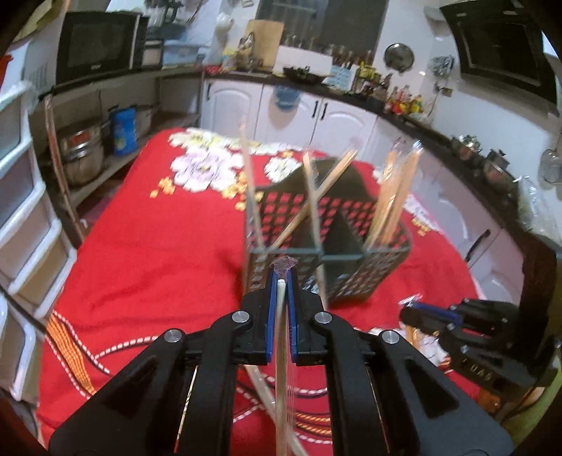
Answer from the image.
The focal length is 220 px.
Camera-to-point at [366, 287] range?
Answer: 0.251 m
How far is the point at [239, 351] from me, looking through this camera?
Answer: 0.064 m
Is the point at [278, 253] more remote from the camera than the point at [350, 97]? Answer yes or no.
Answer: no
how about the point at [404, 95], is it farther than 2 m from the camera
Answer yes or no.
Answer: no
